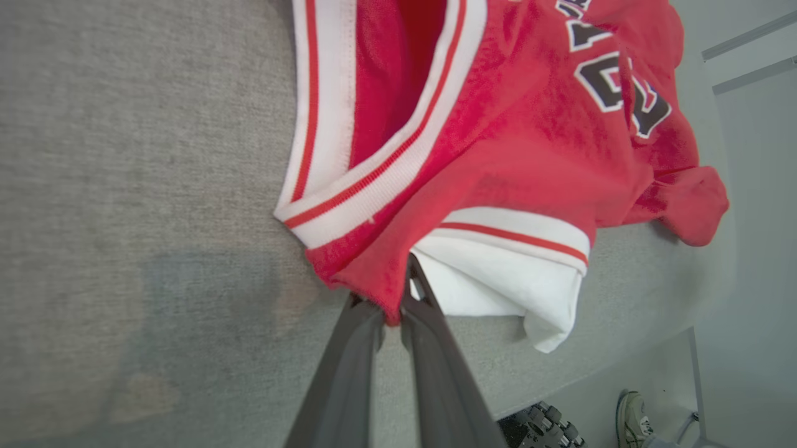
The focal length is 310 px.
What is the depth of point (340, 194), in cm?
10.6
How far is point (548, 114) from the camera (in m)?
0.136
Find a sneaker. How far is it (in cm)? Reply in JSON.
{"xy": [635, 430], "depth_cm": 82.8}
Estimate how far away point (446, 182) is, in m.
0.112
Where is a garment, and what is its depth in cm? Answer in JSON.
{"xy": [494, 139], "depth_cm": 12.7}
